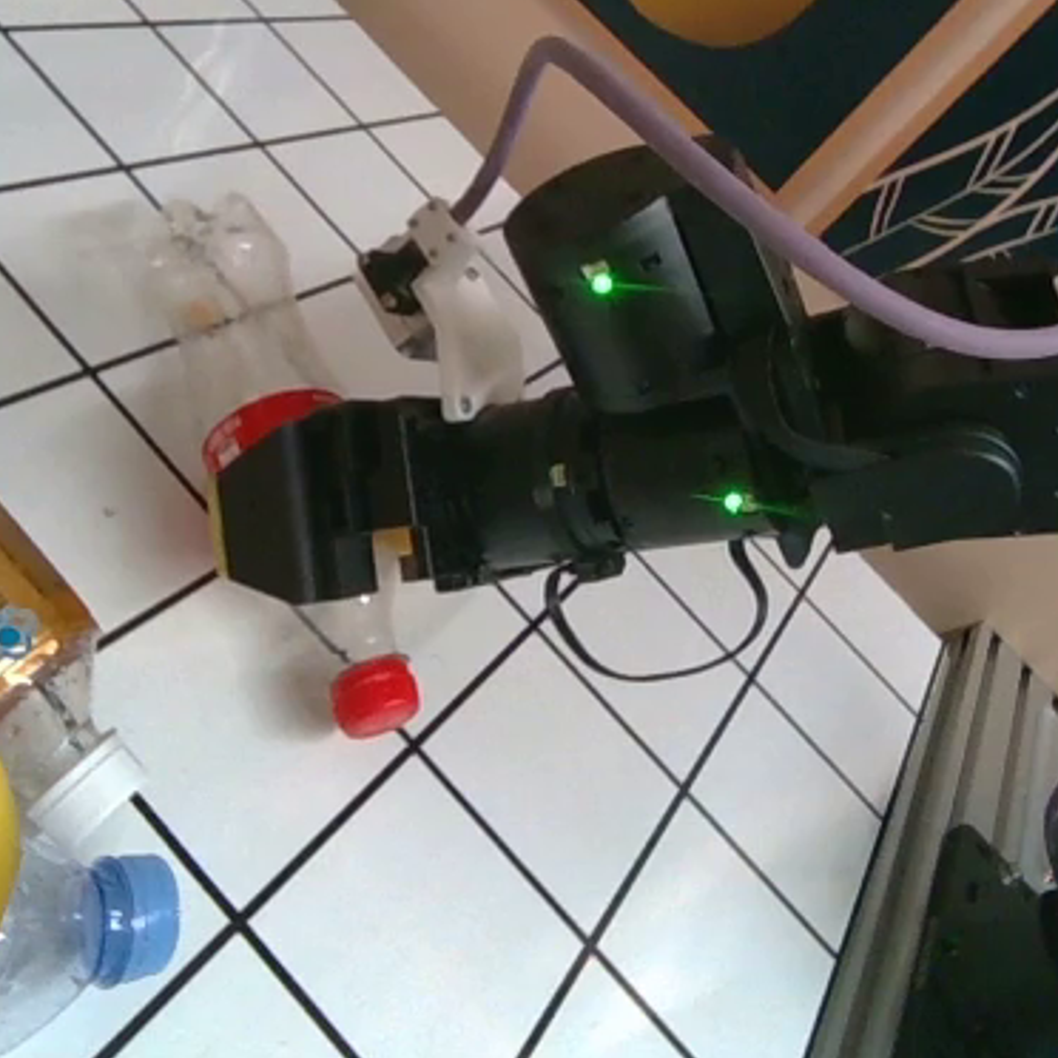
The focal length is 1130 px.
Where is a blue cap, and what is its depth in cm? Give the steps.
Location: (129, 900)
Opposite edges: (83, 921), (177, 921)
Span in pixels = 177 - 83 = 94 px
Actual span ≈ 2.4 cm
Distance from the camera = focal length * actual span / span in pixels = 1130 * 2.4 / 94 = 28.9 cm
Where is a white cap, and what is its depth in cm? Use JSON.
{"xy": [109, 772], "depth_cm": 31.1}
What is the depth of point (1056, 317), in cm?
31.5
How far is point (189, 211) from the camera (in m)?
0.559
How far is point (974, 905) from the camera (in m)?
0.543
